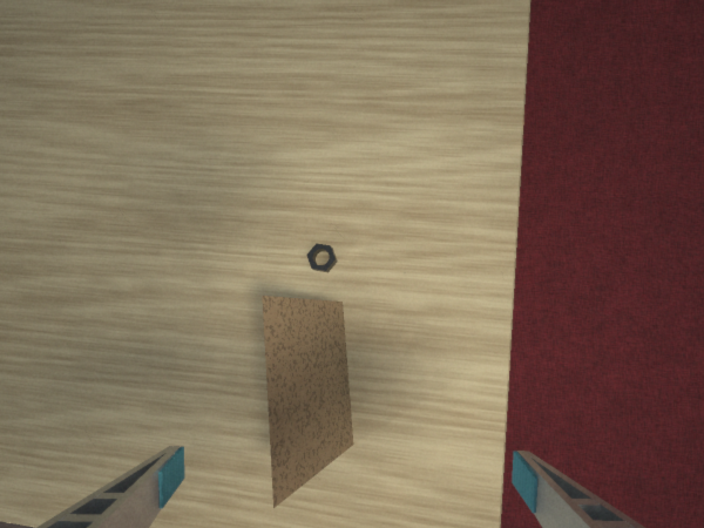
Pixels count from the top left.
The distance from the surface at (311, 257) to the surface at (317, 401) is 0.141 m.
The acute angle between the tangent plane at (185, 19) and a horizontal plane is 0 deg.
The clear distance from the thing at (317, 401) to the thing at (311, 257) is 0.031 m.
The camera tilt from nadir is 11 deg.
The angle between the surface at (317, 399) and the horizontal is 75 deg.
